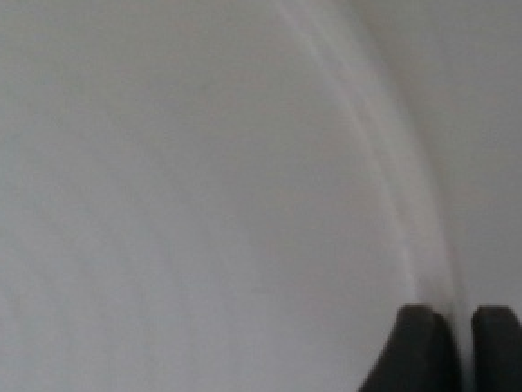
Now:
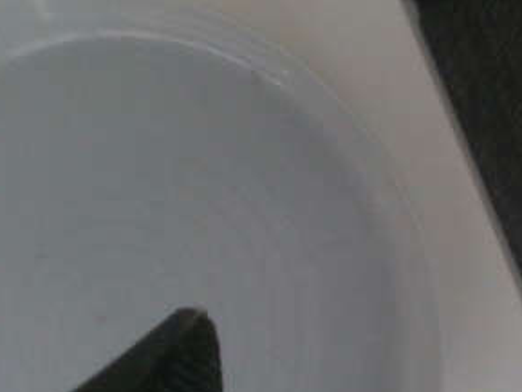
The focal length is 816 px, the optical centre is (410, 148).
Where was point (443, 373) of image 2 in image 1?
out of view
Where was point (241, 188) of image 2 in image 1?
out of view
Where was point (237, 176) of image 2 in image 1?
out of view
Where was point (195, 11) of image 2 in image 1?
out of view
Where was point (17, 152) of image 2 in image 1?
out of view
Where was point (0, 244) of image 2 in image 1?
out of view
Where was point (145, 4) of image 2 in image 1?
out of view
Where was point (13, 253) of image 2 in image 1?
out of view
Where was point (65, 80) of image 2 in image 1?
out of view
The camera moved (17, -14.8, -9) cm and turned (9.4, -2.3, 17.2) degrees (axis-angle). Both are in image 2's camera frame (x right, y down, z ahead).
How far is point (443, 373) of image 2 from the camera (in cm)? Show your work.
Match in image 1: out of view, so can't triangulate
Depth: about 22.2 cm
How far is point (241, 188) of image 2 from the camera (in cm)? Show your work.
Match in image 1: out of view, so can't triangulate
Depth: about 22.3 cm
